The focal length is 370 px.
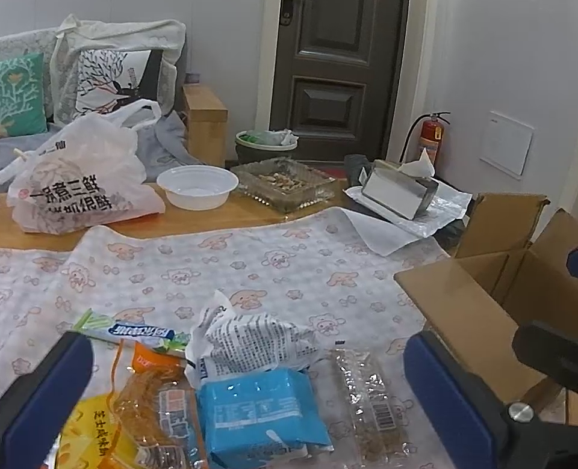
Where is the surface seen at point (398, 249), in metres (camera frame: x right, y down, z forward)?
(0.173, 0.025, 0.566)

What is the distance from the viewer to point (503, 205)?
0.315 metres

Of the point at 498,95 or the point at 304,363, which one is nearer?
the point at 304,363

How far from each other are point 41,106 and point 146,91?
0.490m

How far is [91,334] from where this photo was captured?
32.3 centimetres

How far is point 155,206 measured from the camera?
537 millimetres

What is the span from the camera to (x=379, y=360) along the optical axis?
1.182 ft

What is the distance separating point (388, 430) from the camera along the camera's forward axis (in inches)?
10.92

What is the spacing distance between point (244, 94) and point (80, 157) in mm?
1500

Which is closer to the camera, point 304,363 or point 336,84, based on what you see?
point 304,363

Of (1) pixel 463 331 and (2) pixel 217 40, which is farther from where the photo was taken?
(2) pixel 217 40

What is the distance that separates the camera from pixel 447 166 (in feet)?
6.901

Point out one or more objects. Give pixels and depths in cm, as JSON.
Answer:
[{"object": "yellow packet", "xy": [82, 451], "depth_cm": 20.4}, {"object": "cartoon-print cloth", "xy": [22, 301], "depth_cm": 34.0}, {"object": "cluttered counter", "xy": [191, 220], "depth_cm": 56.8}, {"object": "orange packet", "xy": [161, 433], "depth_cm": 22.8}, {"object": "blue packet", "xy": [263, 412], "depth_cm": 24.2}, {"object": "crumpled white wrapper", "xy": [251, 337], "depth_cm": 31.1}]

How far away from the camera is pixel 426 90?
212.0 cm

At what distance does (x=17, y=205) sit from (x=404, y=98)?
89.50 inches

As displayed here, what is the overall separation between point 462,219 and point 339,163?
181.5 centimetres

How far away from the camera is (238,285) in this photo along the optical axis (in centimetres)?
44.1

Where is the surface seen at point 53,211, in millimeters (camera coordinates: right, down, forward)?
(-330, -32, 442)
